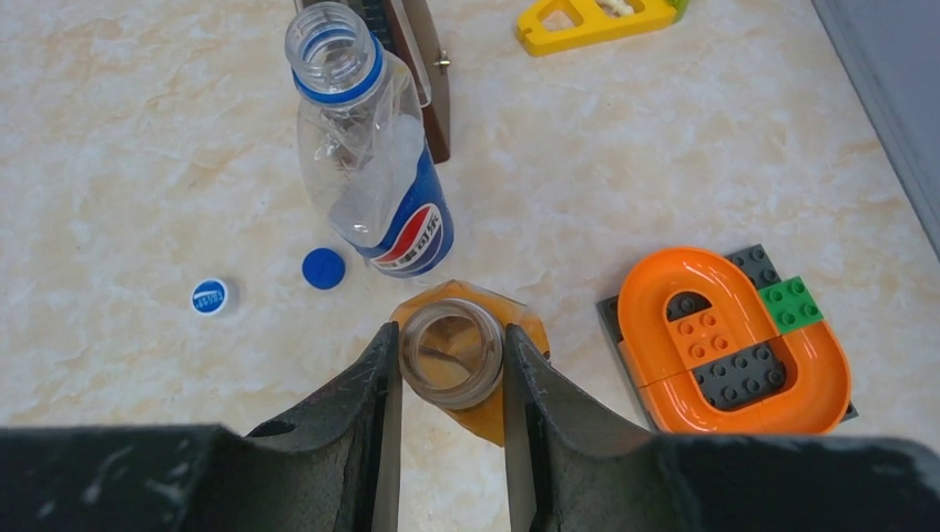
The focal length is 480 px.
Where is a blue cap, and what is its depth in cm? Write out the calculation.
Pixel: (324, 266)
Edge pixels: (309, 253), (339, 283)
Apparent size = √((339 - 309)² + (283 - 253)²) = 42 px
True size ≈ 3.2 cm
Depth = focal length · true size / apparent size = 480 · 3.2 / 42 = 36.6 cm
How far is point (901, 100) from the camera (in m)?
0.387
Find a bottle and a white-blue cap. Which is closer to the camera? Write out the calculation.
Bottle: pixel (370, 174), depth ≈ 20.1 cm
White-blue cap: pixel (210, 294), depth ≈ 35.0 cm
Depths: 20.1 < 35.0
Closer: bottle
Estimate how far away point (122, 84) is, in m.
0.431
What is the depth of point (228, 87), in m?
0.424
